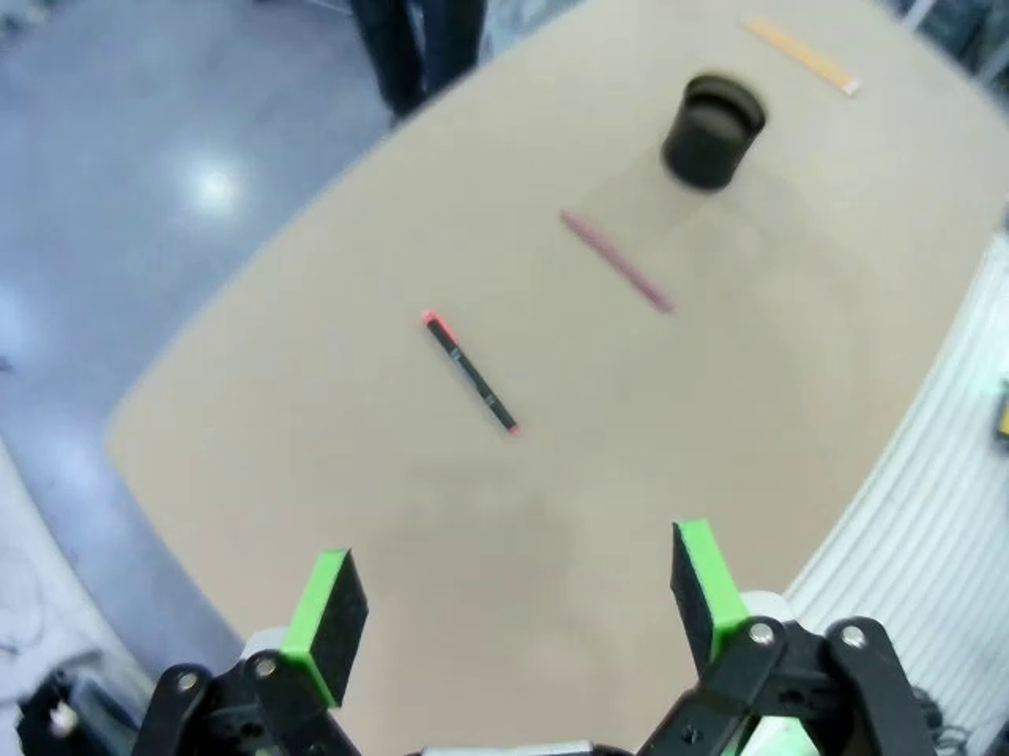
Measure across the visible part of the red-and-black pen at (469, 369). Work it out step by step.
Real size ~ 13.8 cm
Edge pixels: (425, 311), (517, 433)
Apparent size = sqrt((517 - 425)**2 + (433 - 311)**2) = 153 px
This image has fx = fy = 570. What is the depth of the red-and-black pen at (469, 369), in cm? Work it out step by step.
Distance from the camera = focal length * real size / apparent size = 570 * 13.8 / 153 = 51.4 cm
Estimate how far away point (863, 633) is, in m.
0.09
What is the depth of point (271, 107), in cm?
165.2
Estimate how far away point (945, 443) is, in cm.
62.7
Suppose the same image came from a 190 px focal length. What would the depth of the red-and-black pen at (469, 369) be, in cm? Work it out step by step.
Distance from the camera = focal length * real size / apparent size = 190 * 13.8 / 153 = 17.1 cm
